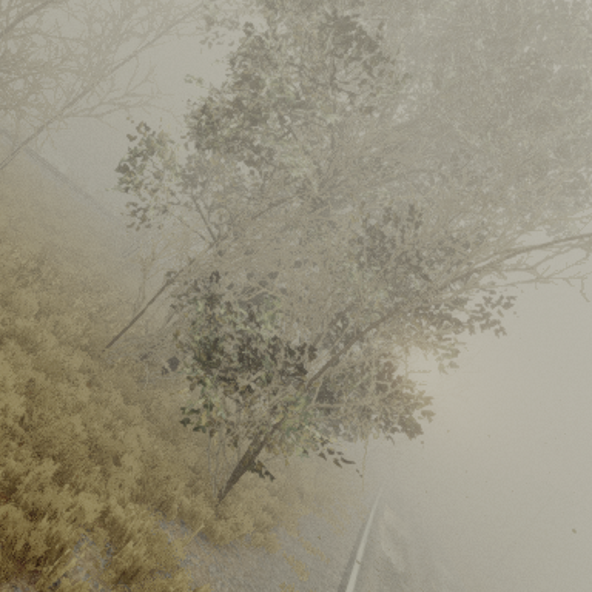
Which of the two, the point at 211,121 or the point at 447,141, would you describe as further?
the point at 447,141

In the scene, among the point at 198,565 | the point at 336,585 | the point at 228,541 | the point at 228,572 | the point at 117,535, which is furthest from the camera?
the point at 336,585

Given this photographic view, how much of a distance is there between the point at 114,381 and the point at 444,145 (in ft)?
38.7

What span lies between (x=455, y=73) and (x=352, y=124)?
2877 millimetres

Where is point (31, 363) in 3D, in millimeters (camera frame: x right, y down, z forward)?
(-4445, 1087, 8421)

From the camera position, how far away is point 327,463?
2379cm

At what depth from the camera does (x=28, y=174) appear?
25.7 m

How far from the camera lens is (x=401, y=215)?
15107mm

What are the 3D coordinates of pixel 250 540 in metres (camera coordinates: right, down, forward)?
(-0.94, 5.03, 10.71)

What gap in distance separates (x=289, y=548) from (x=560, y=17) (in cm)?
1368

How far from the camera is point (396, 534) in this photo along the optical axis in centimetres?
2708

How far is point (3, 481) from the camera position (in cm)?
603

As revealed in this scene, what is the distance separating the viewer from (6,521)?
4974 millimetres

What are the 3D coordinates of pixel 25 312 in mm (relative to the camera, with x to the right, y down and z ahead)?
(-5280, 271, 9696)

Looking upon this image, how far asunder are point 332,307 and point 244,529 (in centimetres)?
455

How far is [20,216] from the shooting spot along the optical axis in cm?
1715

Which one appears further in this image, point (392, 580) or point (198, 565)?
point (392, 580)

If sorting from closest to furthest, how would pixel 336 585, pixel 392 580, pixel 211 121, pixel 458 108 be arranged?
pixel 211 121 < pixel 336 585 < pixel 458 108 < pixel 392 580

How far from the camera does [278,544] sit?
1105 centimetres

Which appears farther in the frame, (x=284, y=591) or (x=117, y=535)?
(x=284, y=591)

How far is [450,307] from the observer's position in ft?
36.5

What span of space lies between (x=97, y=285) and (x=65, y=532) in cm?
1144

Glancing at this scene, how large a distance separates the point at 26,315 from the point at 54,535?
5778 millimetres
